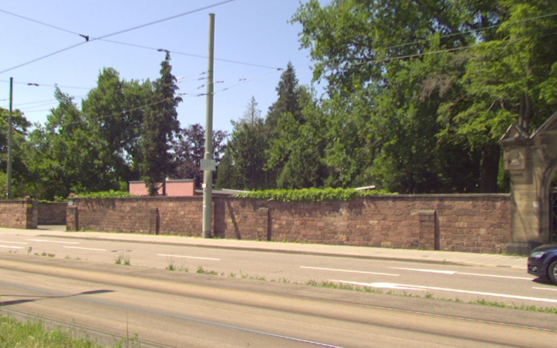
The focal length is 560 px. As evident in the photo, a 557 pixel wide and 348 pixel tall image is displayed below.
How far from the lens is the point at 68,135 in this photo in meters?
58.9

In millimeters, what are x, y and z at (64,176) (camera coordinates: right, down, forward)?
(-22814, 257, 58080)

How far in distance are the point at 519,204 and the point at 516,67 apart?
164 inches

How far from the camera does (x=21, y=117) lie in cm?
6499

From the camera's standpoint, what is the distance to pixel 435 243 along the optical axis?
2011 cm

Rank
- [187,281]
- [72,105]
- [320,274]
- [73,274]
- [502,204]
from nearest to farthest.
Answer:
[187,281] < [73,274] < [320,274] < [502,204] < [72,105]

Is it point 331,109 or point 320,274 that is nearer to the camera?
point 320,274

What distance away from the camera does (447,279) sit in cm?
1333

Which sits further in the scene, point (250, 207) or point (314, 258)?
point (250, 207)

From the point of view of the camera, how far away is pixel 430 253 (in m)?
18.8

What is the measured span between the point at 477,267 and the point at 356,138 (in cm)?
1228

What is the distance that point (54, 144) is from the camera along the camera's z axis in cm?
5840

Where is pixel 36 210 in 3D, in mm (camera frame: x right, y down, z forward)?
(-16480, 2420, 36772)

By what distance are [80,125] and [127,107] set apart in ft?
19.4

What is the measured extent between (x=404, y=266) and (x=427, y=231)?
475cm

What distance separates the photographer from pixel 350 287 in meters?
11.6

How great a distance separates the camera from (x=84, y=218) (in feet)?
107

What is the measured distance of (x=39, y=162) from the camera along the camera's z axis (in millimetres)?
59620

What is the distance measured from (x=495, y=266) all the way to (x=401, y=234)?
525cm

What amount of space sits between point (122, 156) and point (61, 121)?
757cm

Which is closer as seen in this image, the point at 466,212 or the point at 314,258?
the point at 314,258

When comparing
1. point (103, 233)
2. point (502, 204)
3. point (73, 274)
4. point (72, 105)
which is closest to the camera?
point (73, 274)

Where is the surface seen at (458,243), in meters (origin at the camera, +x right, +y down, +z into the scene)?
(6.05, 2.32, 19.67)
